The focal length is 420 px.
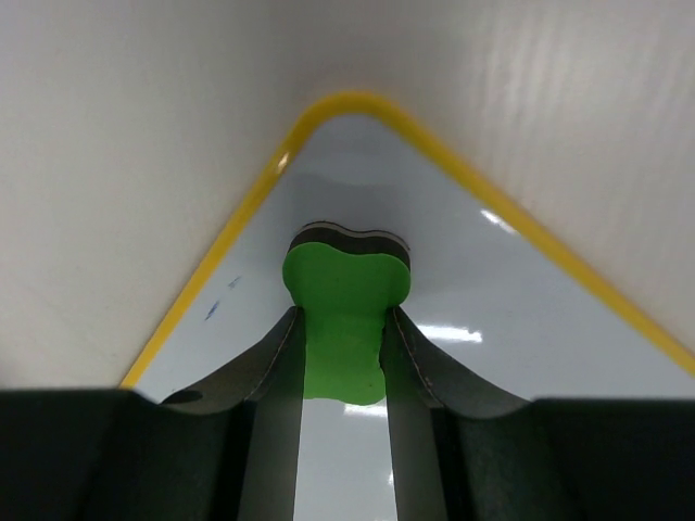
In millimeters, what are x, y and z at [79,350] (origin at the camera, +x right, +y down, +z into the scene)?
(-126, 39, 197)

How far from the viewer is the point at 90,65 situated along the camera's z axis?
4.93 inches

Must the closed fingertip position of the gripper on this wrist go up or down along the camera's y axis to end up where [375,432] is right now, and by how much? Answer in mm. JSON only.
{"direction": "down", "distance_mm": 64}

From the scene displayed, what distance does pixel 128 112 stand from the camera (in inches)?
5.18

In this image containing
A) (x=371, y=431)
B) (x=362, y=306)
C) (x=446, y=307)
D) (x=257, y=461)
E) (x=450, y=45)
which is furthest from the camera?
(x=371, y=431)

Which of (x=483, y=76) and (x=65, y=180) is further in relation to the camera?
(x=65, y=180)

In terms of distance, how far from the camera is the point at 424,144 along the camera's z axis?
0.419ft

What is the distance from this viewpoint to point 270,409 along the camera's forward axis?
0.074 metres

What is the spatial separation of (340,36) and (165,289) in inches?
4.56

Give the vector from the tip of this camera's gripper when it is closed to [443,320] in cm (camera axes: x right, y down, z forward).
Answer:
(3.8, 0.4, 1.5)

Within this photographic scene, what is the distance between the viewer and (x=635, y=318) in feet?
0.505

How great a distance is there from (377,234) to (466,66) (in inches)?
2.26

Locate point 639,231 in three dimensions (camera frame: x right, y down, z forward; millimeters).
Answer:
(94, -11, 136)

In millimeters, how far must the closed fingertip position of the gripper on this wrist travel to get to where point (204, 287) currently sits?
59

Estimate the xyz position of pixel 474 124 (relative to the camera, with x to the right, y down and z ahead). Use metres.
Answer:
(0.036, -0.041, 0.123)

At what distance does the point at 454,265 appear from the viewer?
150 millimetres

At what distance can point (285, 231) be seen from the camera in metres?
0.149

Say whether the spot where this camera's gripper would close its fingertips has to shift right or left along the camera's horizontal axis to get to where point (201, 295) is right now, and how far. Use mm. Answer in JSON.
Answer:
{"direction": "left", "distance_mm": 58}

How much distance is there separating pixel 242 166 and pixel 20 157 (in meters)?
0.079

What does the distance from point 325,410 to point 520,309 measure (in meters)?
0.103

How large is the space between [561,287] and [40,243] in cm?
19.8

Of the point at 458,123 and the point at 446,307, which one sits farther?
the point at 446,307

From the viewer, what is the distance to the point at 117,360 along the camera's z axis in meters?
0.198

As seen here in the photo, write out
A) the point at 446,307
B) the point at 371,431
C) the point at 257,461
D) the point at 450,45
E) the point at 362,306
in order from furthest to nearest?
the point at 371,431 → the point at 446,307 → the point at 362,306 → the point at 450,45 → the point at 257,461

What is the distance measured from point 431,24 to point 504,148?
0.133ft

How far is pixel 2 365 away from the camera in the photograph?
0.209 m

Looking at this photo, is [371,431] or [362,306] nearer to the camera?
[362,306]
